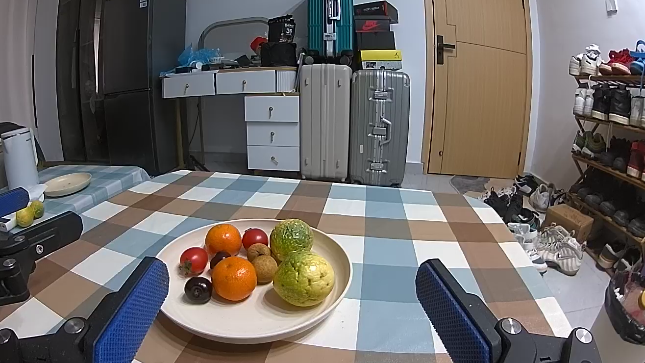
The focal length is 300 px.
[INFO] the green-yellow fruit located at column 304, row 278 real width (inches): 2
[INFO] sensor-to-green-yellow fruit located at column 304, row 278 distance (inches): 9
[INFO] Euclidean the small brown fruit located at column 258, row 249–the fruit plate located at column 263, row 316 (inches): 3
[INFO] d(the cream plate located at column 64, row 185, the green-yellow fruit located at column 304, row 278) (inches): 36
